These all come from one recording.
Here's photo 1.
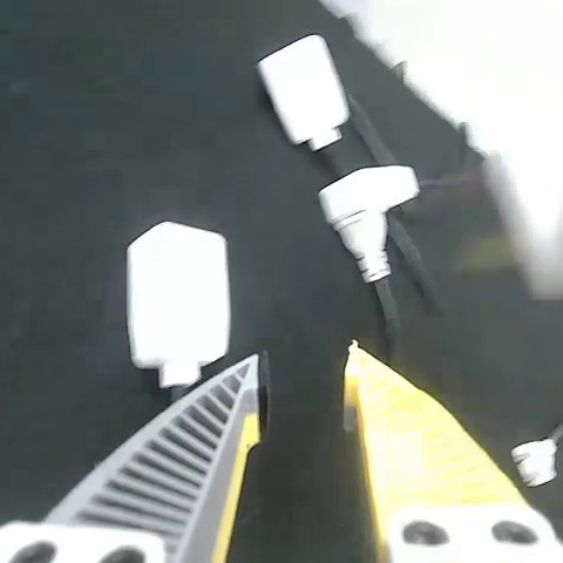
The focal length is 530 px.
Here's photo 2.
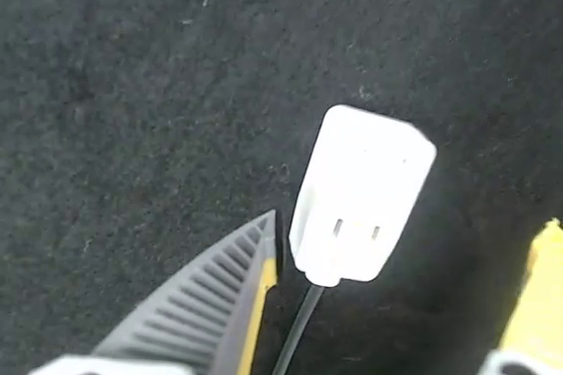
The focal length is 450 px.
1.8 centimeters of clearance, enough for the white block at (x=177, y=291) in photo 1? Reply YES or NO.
NO
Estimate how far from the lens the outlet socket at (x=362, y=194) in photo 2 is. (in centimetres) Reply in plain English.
Along the camera's viewing axis, the outlet socket at (x=362, y=194) in photo 2 is 12.6 centimeters out.
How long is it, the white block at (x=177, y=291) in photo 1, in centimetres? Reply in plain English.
In real life, the white block at (x=177, y=291) in photo 1 is about 5.7 centimeters long.
